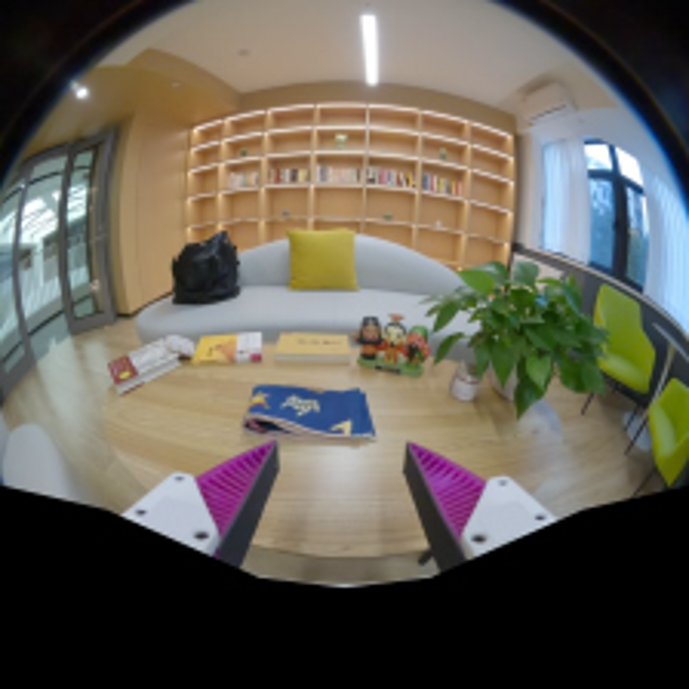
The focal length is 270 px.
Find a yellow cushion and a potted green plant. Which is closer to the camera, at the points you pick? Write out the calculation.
Yellow cushion: pixel (318, 259), depth ≈ 150.3 cm
Potted green plant: pixel (533, 330), depth ≈ 41.1 cm
Depths: 41.1 < 150.3
Answer: potted green plant
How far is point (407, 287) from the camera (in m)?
1.63
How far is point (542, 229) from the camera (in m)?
2.28
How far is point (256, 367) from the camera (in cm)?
67.7
